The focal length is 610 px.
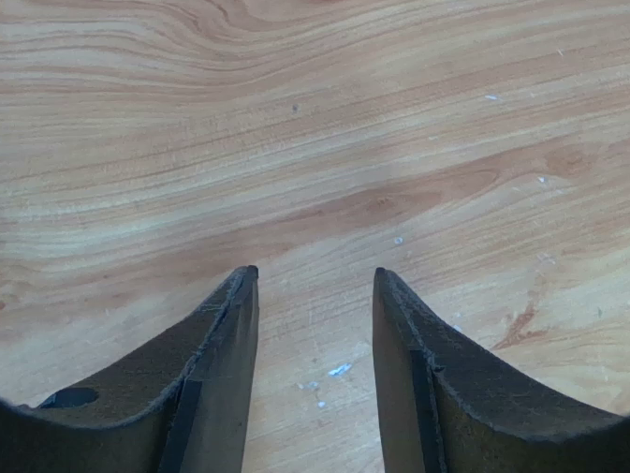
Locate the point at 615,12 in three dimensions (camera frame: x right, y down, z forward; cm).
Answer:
(13.8, -10.3, 27.3)

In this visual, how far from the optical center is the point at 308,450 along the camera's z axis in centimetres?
21.9

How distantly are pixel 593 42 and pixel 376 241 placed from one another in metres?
0.139

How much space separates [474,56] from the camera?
10.03 inches

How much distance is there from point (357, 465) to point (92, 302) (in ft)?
0.362

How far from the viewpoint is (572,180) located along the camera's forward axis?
256 mm

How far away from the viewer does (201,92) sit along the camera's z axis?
229mm

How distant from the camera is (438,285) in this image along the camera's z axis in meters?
0.238

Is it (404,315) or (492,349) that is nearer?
(404,315)

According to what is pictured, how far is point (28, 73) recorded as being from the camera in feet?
0.713

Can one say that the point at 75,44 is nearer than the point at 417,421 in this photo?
No

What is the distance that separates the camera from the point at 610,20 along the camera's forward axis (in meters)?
0.272

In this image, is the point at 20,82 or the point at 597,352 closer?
the point at 20,82

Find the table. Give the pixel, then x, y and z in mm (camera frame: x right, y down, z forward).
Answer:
(132, 79), at (-68, -59, 225)

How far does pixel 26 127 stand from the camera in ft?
0.704

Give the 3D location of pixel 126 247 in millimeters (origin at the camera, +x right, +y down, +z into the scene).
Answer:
(-67, 4, 216)

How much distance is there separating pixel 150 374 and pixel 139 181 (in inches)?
5.82

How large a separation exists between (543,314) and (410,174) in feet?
0.254
